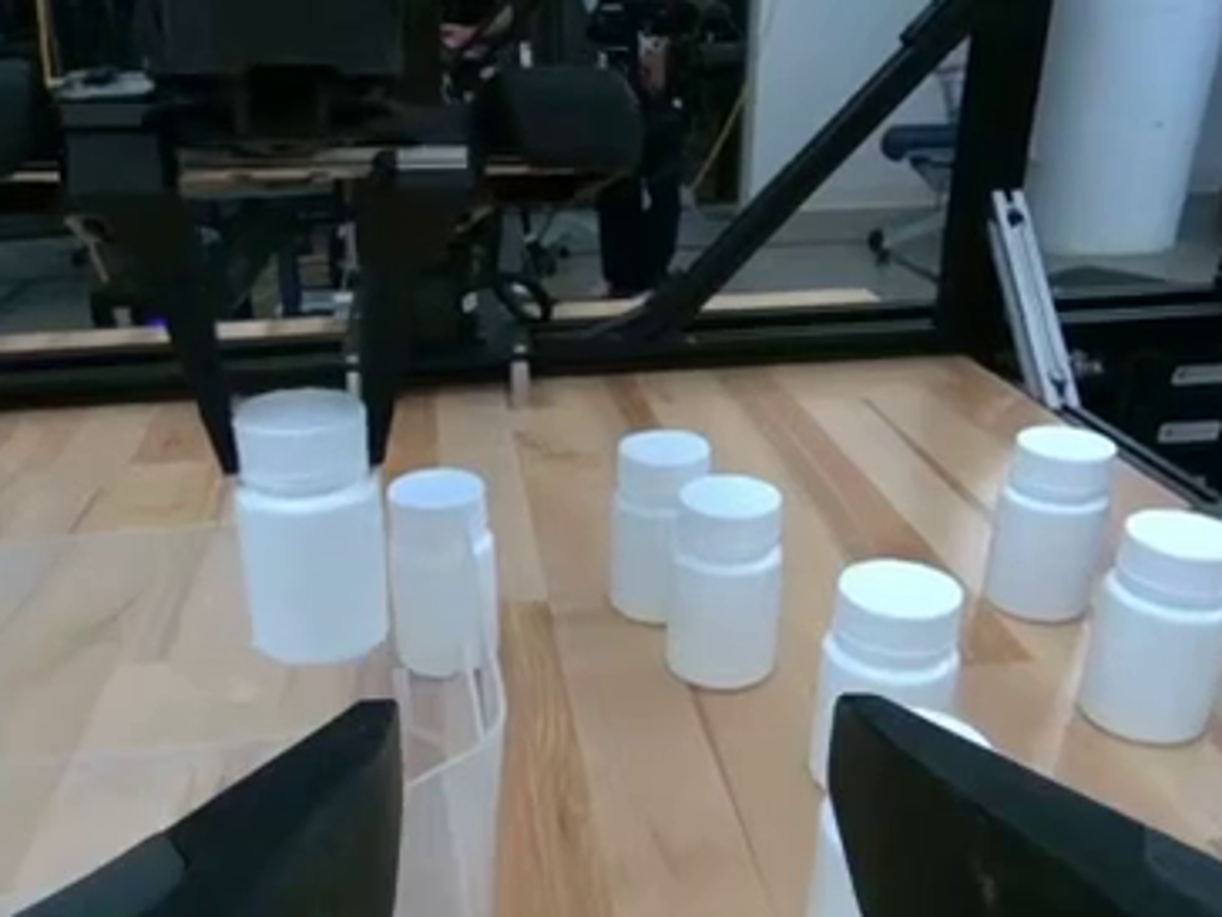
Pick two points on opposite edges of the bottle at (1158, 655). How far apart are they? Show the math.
Real size ~ 7.7 cm
Edges: (1141, 742), (1187, 511)
Size in the image = sqrt((1187 - 1141)**2 + (742 - 511)**2) = 236 px
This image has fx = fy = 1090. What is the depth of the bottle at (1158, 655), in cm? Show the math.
Depth = focal length * real size / size in the image = 1090 * 7.7 / 236 = 35.6 cm
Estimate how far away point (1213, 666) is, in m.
0.35
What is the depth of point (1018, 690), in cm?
39.0
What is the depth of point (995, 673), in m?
0.40
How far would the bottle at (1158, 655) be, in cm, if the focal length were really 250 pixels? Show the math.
Depth = focal length * real size / size in the image = 250 * 7.7 / 236 = 8.2 cm
